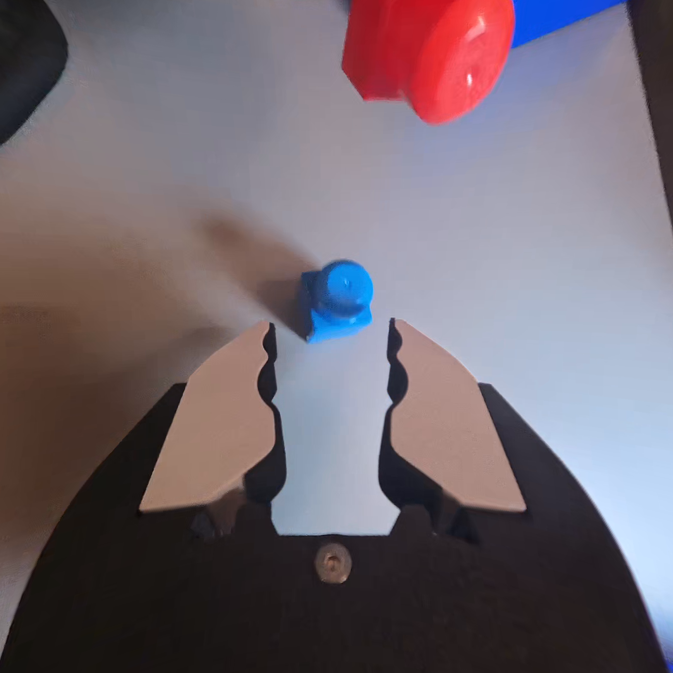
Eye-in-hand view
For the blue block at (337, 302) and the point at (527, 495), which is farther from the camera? blue block at (337, 302)
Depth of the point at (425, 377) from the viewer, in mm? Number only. 94
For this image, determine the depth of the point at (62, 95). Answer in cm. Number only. 18
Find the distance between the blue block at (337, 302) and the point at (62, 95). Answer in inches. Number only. 8
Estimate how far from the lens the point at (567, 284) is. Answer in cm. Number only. 24
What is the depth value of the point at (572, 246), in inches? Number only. 10
